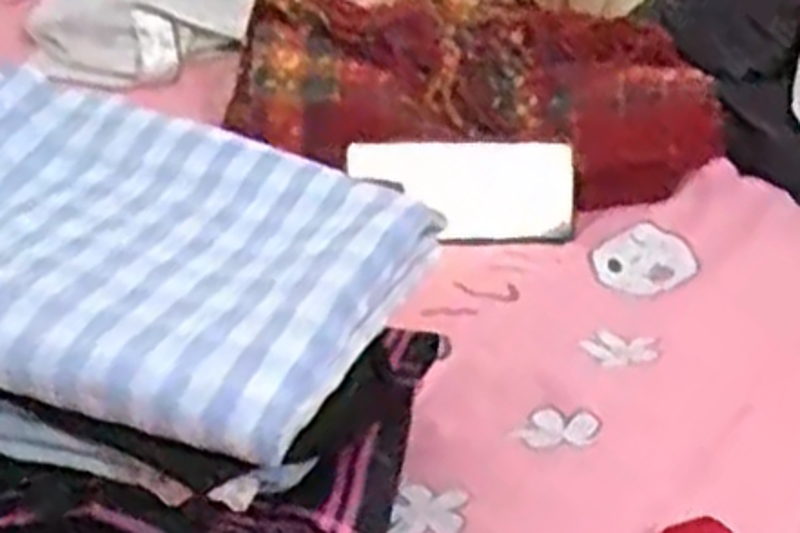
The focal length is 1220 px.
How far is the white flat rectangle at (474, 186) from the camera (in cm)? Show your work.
Edges: (346, 172), (574, 172)
True span ≈ 15.8 cm
Apparent span = 574 − 346 = 228 px
Depth = focal length × true span / apparent span = 1220 × 15.8 / 228 = 84.5 cm
